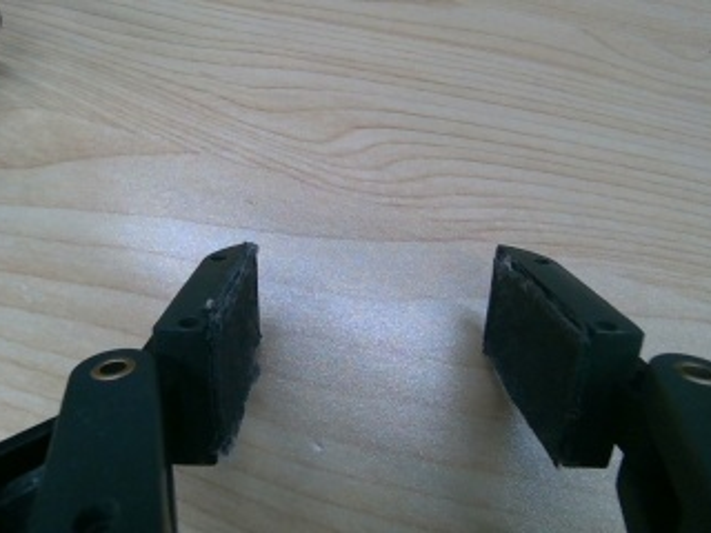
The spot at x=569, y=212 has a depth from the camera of 12.9 cm.
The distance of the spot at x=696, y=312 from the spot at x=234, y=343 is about 10.7 cm.
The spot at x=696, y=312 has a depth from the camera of 11.6 cm.
